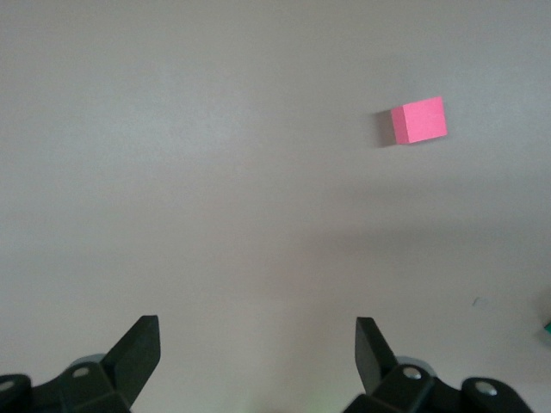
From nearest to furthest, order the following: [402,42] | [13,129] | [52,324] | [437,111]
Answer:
1. [437,111]
2. [402,42]
3. [13,129]
4. [52,324]

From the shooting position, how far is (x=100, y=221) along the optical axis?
0.61m

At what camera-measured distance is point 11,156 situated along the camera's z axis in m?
0.59

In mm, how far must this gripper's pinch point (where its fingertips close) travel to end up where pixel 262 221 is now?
441

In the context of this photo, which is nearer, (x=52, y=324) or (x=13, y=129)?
(x=13, y=129)

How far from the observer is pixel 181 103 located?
0.57 metres

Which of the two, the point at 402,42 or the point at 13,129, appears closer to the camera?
the point at 402,42

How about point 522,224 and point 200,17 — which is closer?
point 200,17

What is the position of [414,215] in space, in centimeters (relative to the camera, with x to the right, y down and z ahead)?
(24.3, 1.0, 59.3)

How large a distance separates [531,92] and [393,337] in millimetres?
492

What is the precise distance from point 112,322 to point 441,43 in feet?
2.54

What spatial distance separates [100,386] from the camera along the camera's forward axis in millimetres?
98

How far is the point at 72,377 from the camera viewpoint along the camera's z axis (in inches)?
4.04

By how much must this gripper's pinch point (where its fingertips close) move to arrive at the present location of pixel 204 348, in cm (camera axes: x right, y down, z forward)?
(-13.4, 20.9, 48.5)

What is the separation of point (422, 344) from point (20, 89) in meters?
0.86

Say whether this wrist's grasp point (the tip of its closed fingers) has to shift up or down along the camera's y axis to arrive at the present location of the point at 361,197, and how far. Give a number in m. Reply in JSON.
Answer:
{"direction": "up", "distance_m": 0.085}

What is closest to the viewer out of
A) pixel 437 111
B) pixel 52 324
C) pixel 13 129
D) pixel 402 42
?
pixel 437 111

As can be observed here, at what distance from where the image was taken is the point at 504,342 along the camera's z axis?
63.1 centimetres

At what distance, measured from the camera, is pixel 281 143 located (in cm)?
57.8

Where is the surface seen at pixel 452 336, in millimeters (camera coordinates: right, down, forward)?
(332, 242, 631)

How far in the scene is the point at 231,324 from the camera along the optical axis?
2.096 ft

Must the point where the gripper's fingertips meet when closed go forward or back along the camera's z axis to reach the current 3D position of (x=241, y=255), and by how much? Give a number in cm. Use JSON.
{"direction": "forward", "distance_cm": 45.0}

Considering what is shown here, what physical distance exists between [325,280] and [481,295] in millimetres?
292

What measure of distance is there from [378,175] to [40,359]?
29.40 inches

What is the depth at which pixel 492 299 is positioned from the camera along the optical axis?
61.6 cm

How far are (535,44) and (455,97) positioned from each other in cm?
14.6

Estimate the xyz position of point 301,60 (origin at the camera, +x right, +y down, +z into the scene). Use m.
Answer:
(0.039, -0.249, 0.553)
